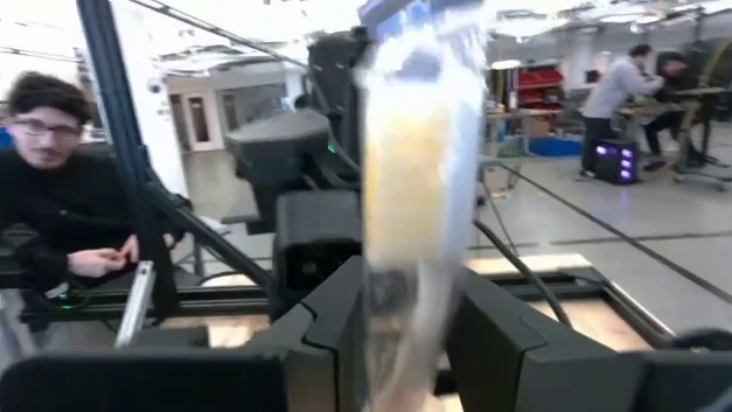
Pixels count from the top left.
From the camera's viewpoint, the closer of the surface at (320, 145) and the surface at (677, 255) is the surface at (320, 145).
Looking through the camera, the surface at (604, 214) is about one hundred thirty-one inches away.
In camera coordinates, the surface at (543, 391) has a depth of two inches.
In this image, the depth of the surface at (692, 197) is roughly one hundred thirty-nine inches.
The distance of the surface at (370, 209) from the surface at (320, 145) is about seven inches.
The surface at (11, 288) is more remote from the camera than the surface at (370, 209) by twenty-three inches.
The actual distance between the surface at (692, 197) and the surface at (677, 255) is close to fifty-nine inches.
